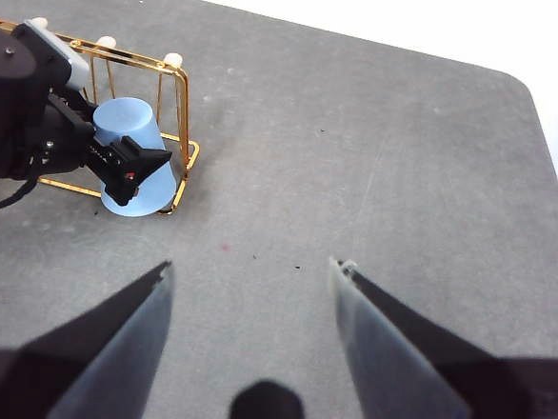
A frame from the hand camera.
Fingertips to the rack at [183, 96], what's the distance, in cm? It's 34.2 centimeters.
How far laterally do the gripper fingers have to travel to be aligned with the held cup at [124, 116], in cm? It's 11.6 centimeters left.
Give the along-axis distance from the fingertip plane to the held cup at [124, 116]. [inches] The held cup at [124, 116]: 9.8 inches.
